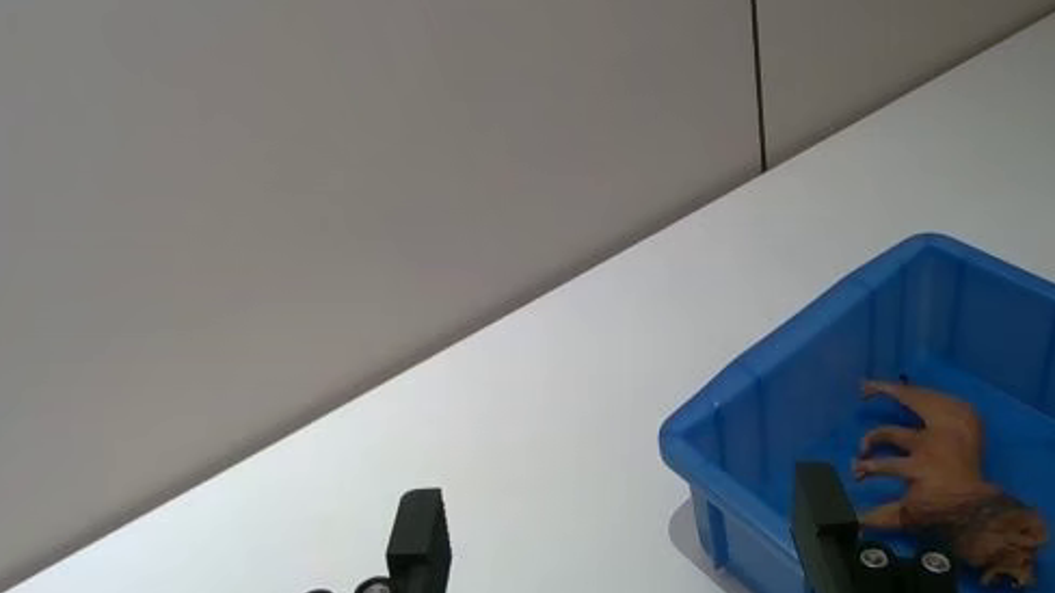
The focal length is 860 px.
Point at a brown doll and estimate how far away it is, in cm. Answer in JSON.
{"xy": [993, 533], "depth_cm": 30.7}
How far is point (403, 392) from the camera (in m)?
0.46
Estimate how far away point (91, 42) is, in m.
0.34
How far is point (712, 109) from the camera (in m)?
0.55
